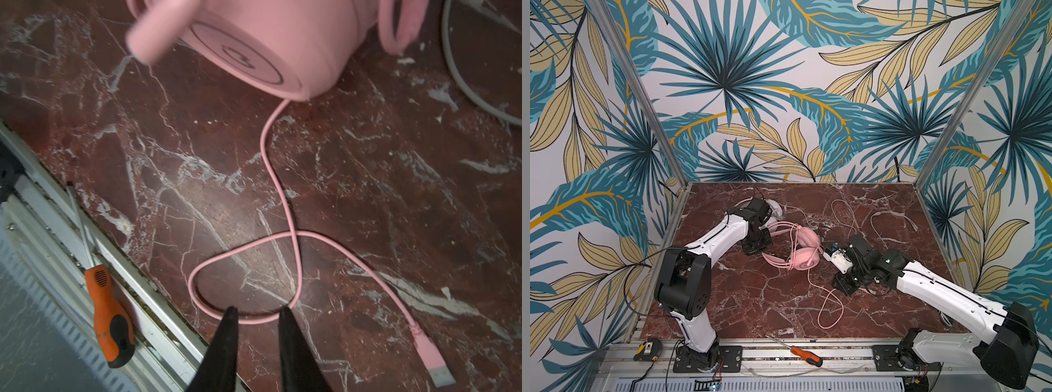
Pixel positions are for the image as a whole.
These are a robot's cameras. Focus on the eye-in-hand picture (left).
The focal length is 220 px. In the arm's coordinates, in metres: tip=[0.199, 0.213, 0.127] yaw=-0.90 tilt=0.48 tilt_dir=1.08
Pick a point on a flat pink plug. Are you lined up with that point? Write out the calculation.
Flat pink plug: pixel (431, 356)
Where the gripper would land: (280, 244)
Gap right in the image ≈ 0.129 m
Gap up in the image ≈ -0.083 m
Image right, in the arm's axes = (cos(yaw), sin(yaw)) = (cos(-0.90), sin(-0.90)) = (0.622, -0.783)
Image up, in the arm's axes = (-sin(yaw), cos(yaw)) = (0.783, 0.622)
Move = gap right × image right + gap up × image up = 0.129 × (0.622, -0.783) + (-0.083) × (0.783, 0.622) = (0.015, -0.153) m
New position = tip + move = (0.199, 0.213) + (0.015, -0.153) = (0.214, 0.060) m
Distance to move = √(0.015² + (-0.153)²) = 0.154 m
Lined up (within 0.02 m)? 0.154 ≥ 0.02, so no
